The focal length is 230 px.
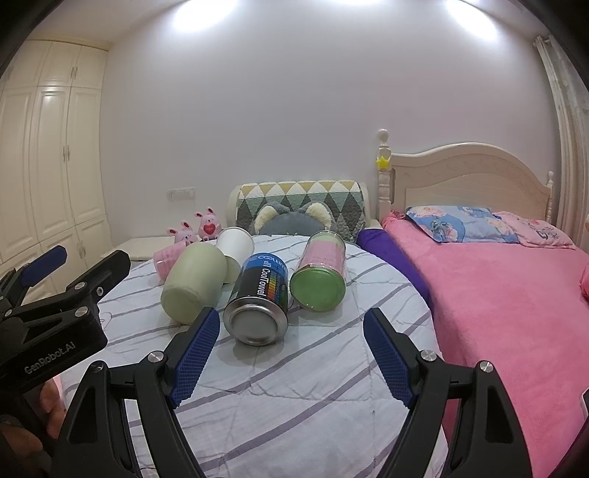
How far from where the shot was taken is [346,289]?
310 millimetres

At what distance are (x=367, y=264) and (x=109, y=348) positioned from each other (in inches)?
16.19

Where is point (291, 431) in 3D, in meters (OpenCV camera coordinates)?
(0.000, 0.129, 0.126)

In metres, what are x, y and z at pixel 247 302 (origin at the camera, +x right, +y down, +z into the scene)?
(-0.039, 0.047, 0.203)

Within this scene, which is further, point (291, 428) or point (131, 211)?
point (131, 211)

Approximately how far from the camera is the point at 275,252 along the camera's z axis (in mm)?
463

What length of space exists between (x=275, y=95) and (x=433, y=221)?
107.3 centimetres

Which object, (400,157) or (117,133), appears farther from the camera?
(117,133)

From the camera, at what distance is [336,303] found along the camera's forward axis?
0.264 metres

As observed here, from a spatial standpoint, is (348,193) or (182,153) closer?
(348,193)

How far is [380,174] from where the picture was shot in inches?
44.54

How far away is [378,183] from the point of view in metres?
1.186

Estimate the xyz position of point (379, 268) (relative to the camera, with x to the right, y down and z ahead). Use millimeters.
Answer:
(149, 28, 361)

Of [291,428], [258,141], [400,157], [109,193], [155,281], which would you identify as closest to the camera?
[291,428]

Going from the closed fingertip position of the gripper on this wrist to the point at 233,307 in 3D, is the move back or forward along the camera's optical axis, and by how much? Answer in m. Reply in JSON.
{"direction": "forward", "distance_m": 0.076}

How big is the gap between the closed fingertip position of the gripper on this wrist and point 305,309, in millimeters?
152

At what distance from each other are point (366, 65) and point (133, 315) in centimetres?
147.7

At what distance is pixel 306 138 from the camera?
115.8 cm

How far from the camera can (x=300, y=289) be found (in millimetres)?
266

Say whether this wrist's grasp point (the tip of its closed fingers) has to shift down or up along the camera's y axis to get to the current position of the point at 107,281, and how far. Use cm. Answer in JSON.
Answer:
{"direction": "up", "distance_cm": 2.0}

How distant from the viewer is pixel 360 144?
1.121 m

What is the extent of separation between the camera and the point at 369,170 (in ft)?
3.835

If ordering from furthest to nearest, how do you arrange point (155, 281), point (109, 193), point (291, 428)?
1. point (109, 193)
2. point (155, 281)
3. point (291, 428)

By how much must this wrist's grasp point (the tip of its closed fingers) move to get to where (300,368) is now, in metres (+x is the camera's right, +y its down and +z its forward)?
(0.008, 0.069, 0.058)

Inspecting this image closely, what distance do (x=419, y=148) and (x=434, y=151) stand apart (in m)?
0.091

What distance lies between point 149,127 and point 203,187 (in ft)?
2.223

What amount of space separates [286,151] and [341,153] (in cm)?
31.2
